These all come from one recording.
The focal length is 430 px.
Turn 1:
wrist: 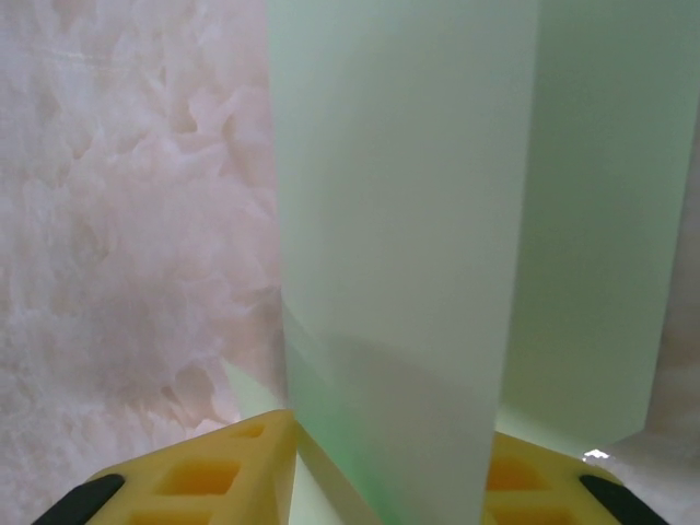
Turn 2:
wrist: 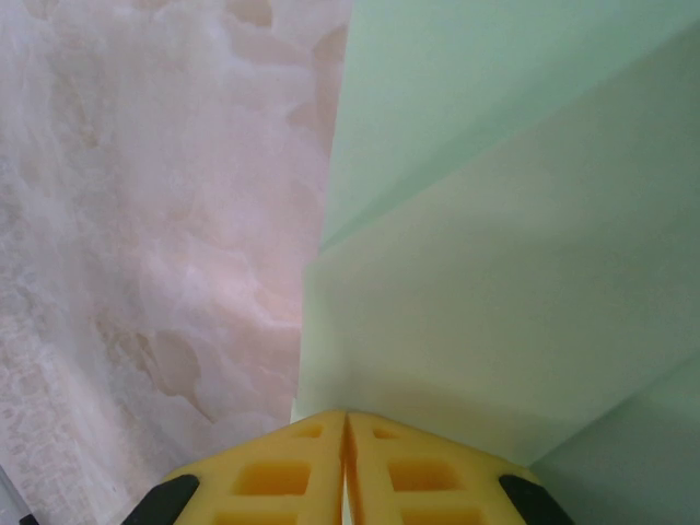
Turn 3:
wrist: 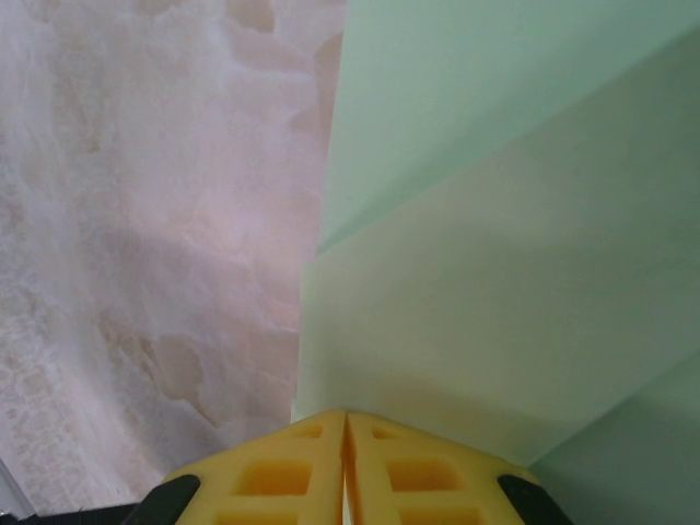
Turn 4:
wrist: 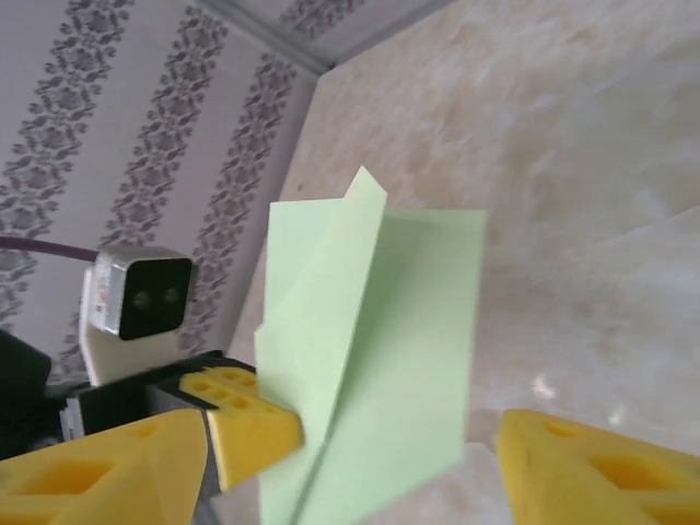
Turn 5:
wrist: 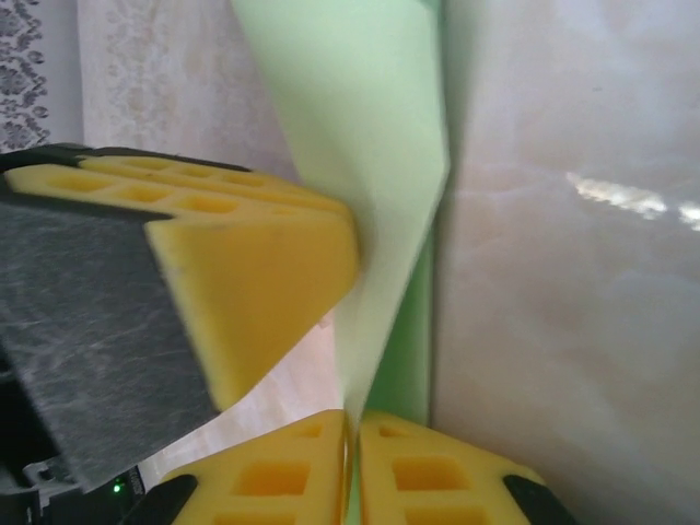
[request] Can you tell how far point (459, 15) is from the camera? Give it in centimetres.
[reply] Approximately 7.3 cm.
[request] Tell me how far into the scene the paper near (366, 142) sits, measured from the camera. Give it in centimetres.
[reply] Roughly 9.2 cm.
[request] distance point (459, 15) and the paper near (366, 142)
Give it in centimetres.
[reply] Looks like 2.9 cm.
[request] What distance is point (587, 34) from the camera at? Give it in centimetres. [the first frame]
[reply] It's 7.5 cm away.
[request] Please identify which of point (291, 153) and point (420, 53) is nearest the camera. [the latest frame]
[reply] The closer one is point (420, 53).
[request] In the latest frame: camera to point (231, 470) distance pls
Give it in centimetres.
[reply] It's 6.5 cm away.
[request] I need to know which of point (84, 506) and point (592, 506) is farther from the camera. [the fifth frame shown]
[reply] My answer is point (84, 506).
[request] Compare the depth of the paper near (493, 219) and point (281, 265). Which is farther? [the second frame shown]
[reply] Point (281, 265) is deeper.
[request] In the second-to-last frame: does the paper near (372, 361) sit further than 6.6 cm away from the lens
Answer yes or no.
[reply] Yes
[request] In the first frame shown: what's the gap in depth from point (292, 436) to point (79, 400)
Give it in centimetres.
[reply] Point (79, 400) sits 15.7 cm further back.
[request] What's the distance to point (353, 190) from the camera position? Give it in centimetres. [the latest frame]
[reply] That's 9.7 cm.
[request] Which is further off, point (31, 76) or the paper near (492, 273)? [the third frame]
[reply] Point (31, 76) is further away.
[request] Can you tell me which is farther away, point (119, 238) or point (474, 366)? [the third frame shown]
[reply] That's point (119, 238).
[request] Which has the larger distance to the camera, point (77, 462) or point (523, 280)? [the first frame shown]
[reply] That's point (77, 462).
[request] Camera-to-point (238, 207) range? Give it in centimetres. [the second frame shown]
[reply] Depth: 9.6 cm.
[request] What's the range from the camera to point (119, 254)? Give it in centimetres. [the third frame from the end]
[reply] Approximately 14.2 cm.
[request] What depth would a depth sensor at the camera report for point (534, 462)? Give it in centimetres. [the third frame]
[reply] Maybe 6.4 cm.
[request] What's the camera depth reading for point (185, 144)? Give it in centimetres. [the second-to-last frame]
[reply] About 66.4 cm from the camera.
